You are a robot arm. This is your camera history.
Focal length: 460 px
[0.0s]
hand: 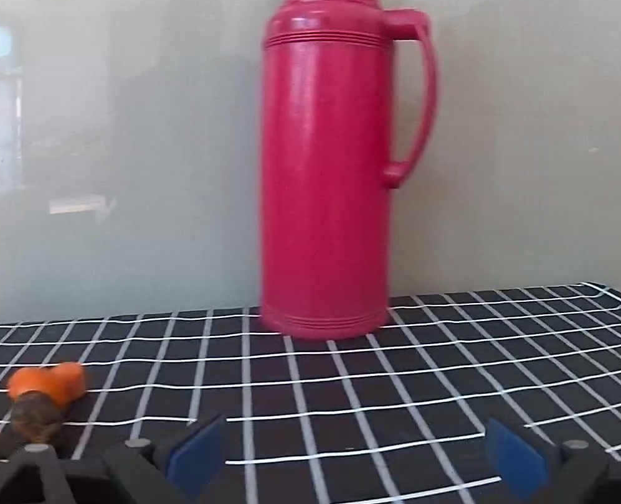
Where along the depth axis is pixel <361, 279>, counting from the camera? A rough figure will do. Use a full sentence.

Seen from the camera, pixel <361, 279> lies at a depth of 0.43 metres.

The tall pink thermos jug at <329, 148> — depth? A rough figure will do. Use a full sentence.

From the viewpoint of this photo, the tall pink thermos jug at <329, 148> is 0.40 metres away.

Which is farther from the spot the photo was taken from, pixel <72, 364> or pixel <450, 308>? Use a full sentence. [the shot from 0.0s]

Measured from the camera, the farther of pixel <72, 364> and pixel <450, 308> is pixel <450, 308>.

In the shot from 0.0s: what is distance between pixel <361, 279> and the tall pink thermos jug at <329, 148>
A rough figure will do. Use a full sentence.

The direct distance between pixel <361, 279> and the tall pink thermos jug at <329, 148> works out to 0.12 metres.

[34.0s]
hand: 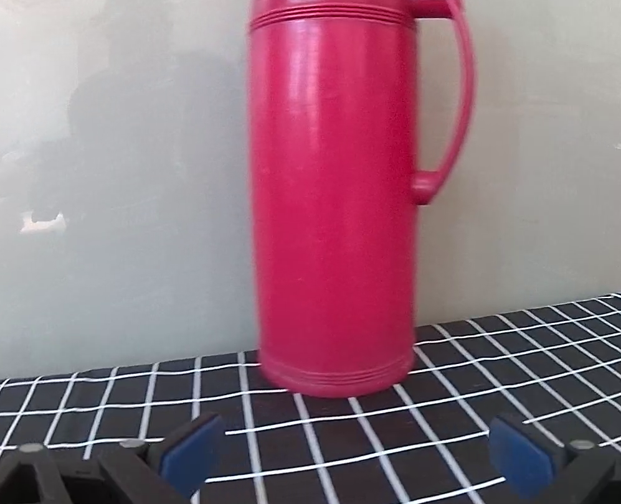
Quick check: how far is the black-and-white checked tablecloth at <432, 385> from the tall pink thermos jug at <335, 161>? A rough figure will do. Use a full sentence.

The direct distance between the black-and-white checked tablecloth at <432, 385> and the tall pink thermos jug at <335, 161> works out to 0.19 metres.

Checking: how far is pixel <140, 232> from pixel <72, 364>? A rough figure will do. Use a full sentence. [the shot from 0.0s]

Taking depth into account, pixel <140, 232> and pixel <72, 364> are 0.21 metres apart.

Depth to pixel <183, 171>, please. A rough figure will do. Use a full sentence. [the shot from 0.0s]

Along the camera's viewing axis, pixel <183, 171> is 0.50 metres out.

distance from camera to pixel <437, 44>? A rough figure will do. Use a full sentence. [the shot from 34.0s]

The range from the camera to pixel <437, 44> is 0.42 metres.

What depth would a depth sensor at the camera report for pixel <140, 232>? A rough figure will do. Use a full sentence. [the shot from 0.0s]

The z-distance from the camera to pixel <140, 232> is 0.51 metres.

